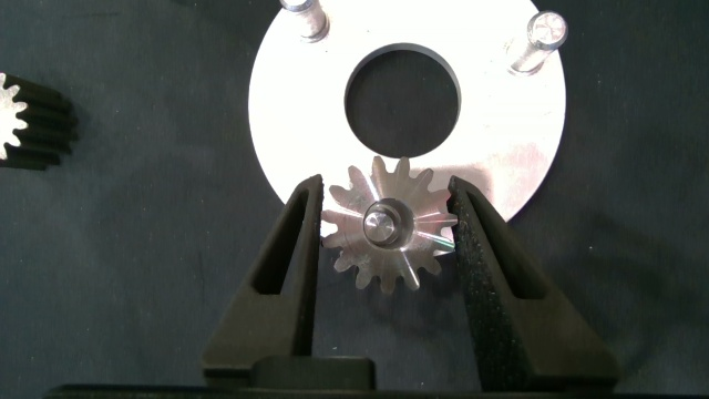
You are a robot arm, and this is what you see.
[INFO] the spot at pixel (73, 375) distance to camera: 175 mm
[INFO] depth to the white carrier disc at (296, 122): 160 mm
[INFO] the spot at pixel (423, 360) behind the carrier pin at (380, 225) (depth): 50 mm
